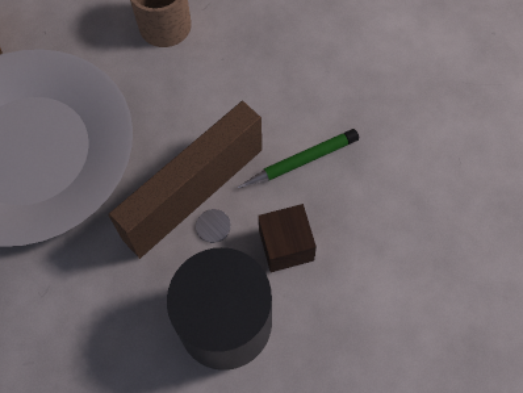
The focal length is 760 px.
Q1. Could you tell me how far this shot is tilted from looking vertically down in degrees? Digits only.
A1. 21

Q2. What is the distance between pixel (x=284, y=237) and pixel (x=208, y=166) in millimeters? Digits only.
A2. 67

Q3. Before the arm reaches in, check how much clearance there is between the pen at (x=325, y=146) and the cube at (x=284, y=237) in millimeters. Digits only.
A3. 32

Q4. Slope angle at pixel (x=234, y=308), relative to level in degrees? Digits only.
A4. 0

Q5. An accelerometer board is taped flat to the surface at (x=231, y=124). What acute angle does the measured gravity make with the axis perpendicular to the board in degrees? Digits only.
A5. 0

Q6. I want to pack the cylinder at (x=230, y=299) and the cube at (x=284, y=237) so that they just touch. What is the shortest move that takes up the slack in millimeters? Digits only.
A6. 13

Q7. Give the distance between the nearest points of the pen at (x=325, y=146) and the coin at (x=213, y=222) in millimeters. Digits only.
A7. 20

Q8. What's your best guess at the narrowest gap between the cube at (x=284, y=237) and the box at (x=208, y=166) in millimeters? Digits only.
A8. 42

